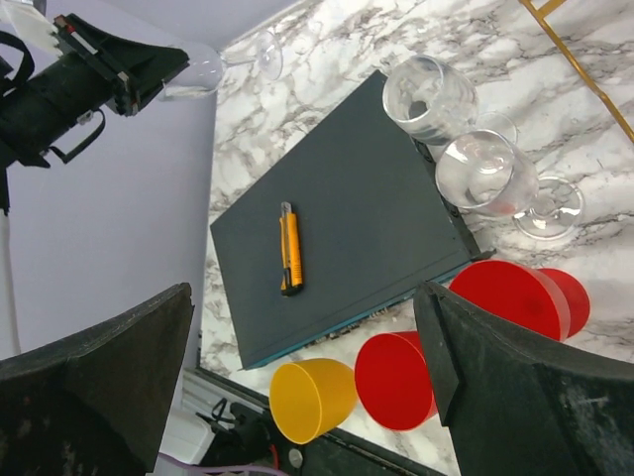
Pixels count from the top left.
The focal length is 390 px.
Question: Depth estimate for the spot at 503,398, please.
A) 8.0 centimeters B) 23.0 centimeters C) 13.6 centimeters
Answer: A

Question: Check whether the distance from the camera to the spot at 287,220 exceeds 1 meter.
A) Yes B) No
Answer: B

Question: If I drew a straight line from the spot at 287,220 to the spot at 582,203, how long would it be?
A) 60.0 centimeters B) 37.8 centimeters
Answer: B

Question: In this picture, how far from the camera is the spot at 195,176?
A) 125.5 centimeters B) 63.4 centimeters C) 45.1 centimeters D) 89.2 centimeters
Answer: D

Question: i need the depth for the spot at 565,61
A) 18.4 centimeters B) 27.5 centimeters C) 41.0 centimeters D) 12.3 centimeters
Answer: C

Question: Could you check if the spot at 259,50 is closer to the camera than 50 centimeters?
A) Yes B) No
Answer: B

